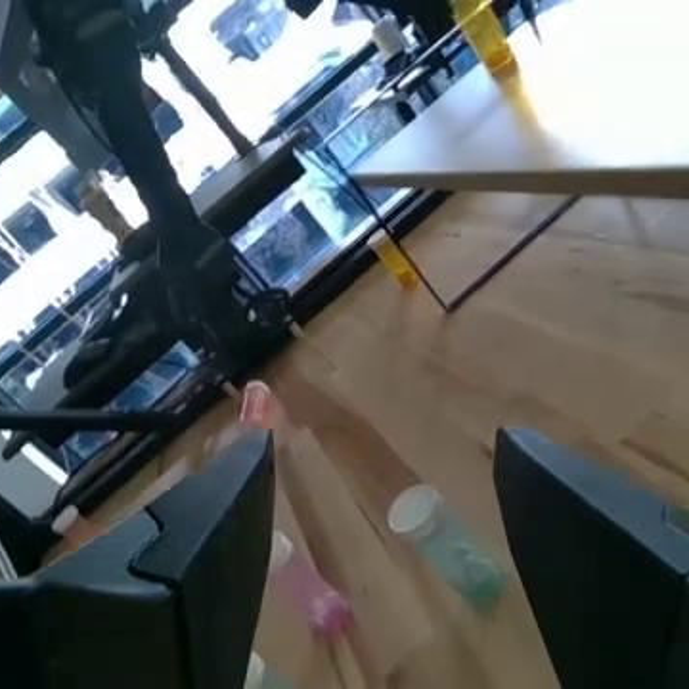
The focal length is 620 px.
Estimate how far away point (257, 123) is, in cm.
361.4
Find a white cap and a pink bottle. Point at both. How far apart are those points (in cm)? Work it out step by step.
White cap: at (414, 506), depth ≈ 28.7 cm
Pink bottle: at (320, 603), depth ≈ 36.2 cm
Gap across the image ≈ 8.9 cm
Depth gap = 36.2 - 28.7 = 7.5 cm
Total distance = √(gap across the image² + depth gap²) = √(8.9² + 7.5²) = 11.6 cm
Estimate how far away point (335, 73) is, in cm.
360.9
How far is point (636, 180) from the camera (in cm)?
20.2
